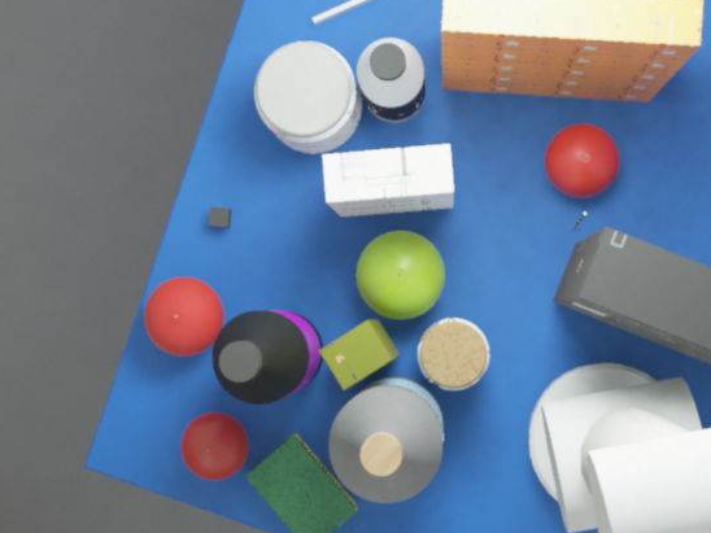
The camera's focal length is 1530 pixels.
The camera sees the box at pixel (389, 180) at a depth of 1.2 metres.
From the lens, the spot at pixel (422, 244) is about 1.4 metres away.
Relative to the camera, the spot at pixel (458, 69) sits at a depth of 1.3 metres.
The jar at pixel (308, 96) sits 1.3 metres from the camera.
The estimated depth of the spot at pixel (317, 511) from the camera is 1.4 metres.
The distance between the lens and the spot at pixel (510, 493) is 1.4 metres.
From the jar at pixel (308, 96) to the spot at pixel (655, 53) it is 0.3 metres.
